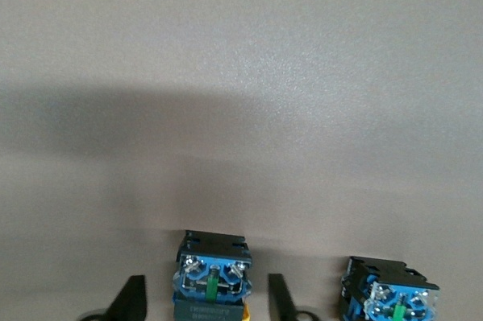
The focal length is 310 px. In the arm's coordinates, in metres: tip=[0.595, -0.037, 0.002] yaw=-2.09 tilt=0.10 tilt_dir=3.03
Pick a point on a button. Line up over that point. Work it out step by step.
Button: pixel (210, 289)
Where the gripper would land: (206, 287)
Offset right in the picture ≈ 0.002 m
Offset up in the picture ≈ 0.012 m
Picture right, in the arm's axes = (cos(yaw), sin(yaw)) = (cos(-2.09), sin(-2.09)) = (-0.496, -0.868)
Picture up, in the arm's axes = (-sin(yaw), cos(yaw)) = (0.868, -0.496)
Move = offset right × picture right + offset up × picture up = 0.002 × (-0.496, -0.868) + 0.012 × (0.868, -0.496) = (0.009, -0.008) m
Goal = tip + move = (0.595, -0.037) + (0.009, -0.008) = (0.604, -0.045) m
Length of the move = √(0.009² + (-0.008)²) = 0.012 m
Lined up already (within 0.02 m)? 0.012 < 0.02, so yes
